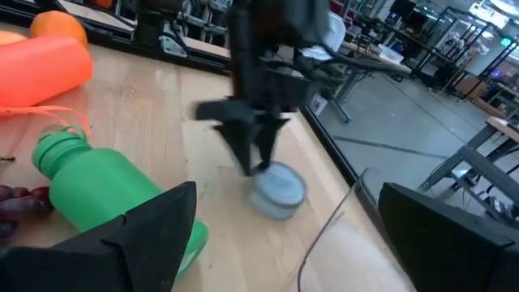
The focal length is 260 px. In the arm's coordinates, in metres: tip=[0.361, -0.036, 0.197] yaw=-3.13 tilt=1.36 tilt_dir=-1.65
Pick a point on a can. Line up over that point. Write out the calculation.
Can: at (277, 193)
Spot straight below the gripper: below the picture
Gap right in the picture: about 0.071 m
Gap up in the picture: about 0.173 m
Picture right, in the arm's axes = (cos(yaw), sin(yaw)) = (cos(-3.13), sin(-3.13)) = (-1.000, -0.012)
Picture up, in the arm's axes = (-sin(yaw), cos(yaw)) = (0.012, -1.000)
Move = gap right * picture right + gap up * picture up = 0.071 * (-1.000, -0.012) + 0.173 * (0.012, -1.000) = (-0.069, -0.174) m
New position = tip + move = (0.361, -0.036) + (-0.069, -0.174) = (0.292, -0.210) m
Length of the move = sqrt((-0.069)^2 + (-0.174)^2) = 0.187 m
Lined up to begin with (within 0.02 m)? 0.187 >= 0.02, so no
